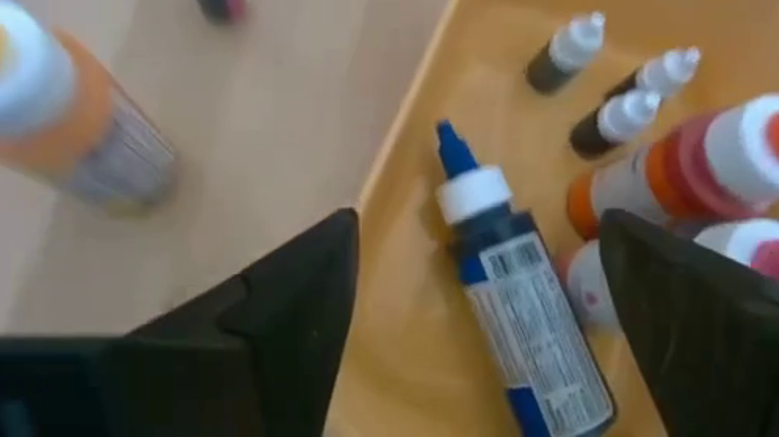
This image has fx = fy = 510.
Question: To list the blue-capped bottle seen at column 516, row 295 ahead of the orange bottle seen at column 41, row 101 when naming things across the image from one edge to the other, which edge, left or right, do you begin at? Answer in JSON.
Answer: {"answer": "right"}

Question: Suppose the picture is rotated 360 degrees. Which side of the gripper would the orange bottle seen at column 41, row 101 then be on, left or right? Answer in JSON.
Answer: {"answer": "left"}

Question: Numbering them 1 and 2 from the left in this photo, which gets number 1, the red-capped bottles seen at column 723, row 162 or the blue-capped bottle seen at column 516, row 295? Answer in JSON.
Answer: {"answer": "the blue-capped bottle"}

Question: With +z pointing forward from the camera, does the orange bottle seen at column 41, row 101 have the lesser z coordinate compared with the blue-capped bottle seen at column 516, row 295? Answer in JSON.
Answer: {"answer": "yes"}

